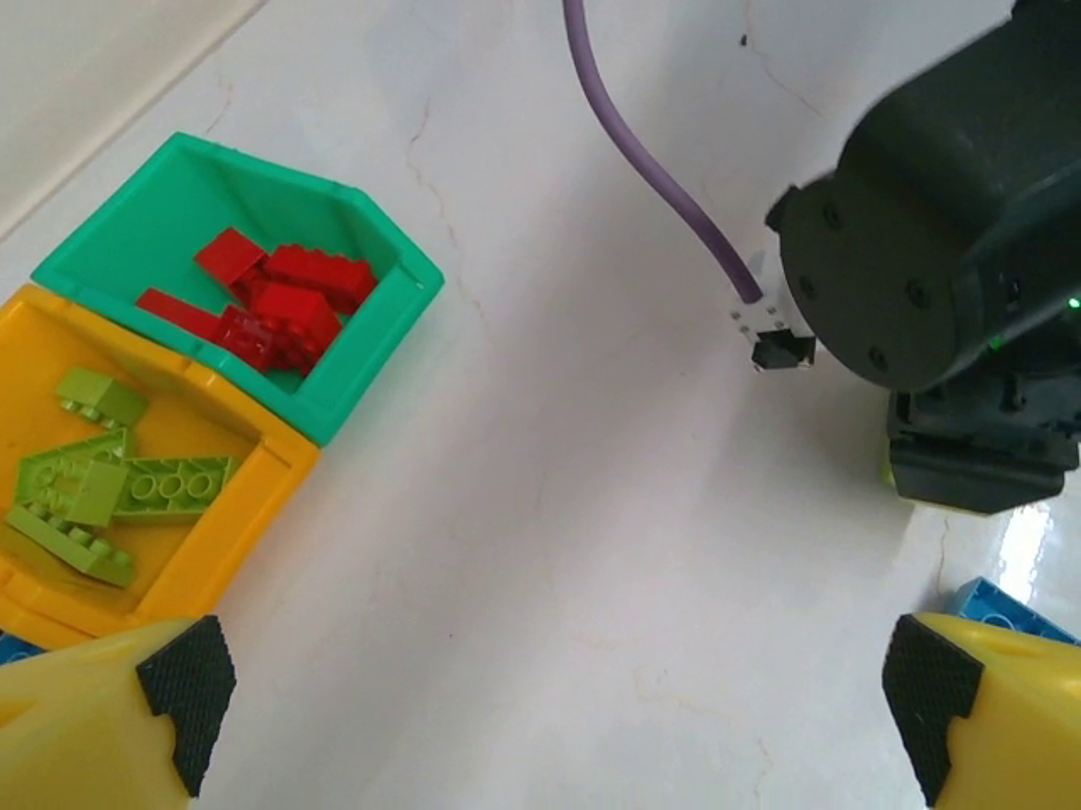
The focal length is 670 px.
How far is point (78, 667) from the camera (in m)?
0.076
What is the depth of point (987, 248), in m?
0.128
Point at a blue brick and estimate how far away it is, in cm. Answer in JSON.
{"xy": [982, 599], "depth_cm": 28.2}
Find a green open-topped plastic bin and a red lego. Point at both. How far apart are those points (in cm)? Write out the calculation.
Green open-topped plastic bin: at (200, 186), depth ≈ 40.2 cm
Red lego: at (233, 260), depth ≈ 39.9 cm
Offset in the image plane ≈ 5.1 cm
Depth offset = 40.2 − 39.9 = 0.3 cm
Total distance = √(offset in the image plane² + depth offset²) = √(5.1² + 0.3²) = 5.1 cm
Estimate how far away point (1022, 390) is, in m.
0.220
